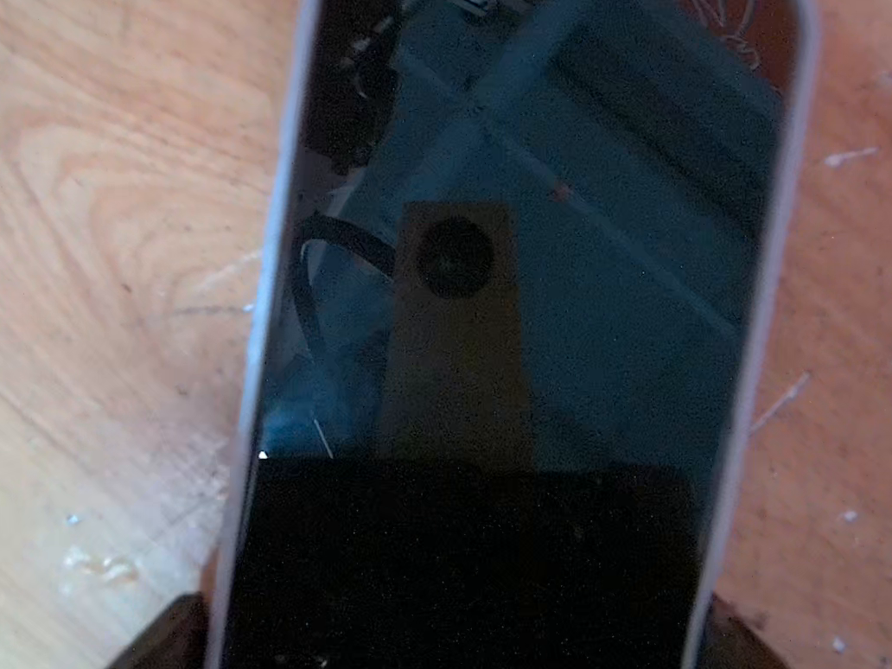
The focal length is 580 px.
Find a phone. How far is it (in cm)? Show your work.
Location: (553, 66)
Edge pixels: (251, 341), (746, 419)
Size in the image = sqrt((746 - 251)^2 + (419 - 341)^2) = 501 px
True size ≈ 7.5 cm
Distance from the camera = focal length * true size / size in the image = 580 * 7.5 / 501 = 8.7 cm
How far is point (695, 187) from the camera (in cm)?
8.7
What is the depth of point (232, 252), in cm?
9.5
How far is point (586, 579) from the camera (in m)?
0.087
